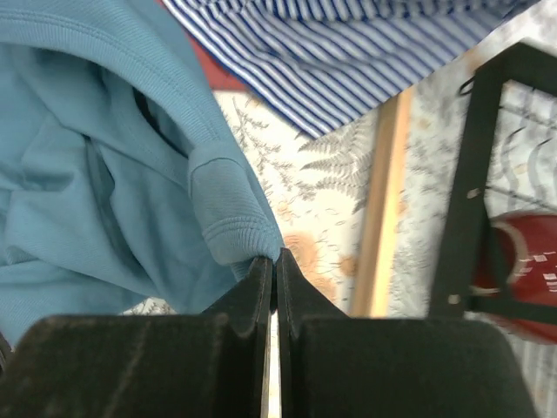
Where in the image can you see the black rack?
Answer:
<461, 174>
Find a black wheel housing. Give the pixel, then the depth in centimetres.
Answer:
I'd need a view that shows the black wheel housing, and this one doesn't.
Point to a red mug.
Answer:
<522, 279>
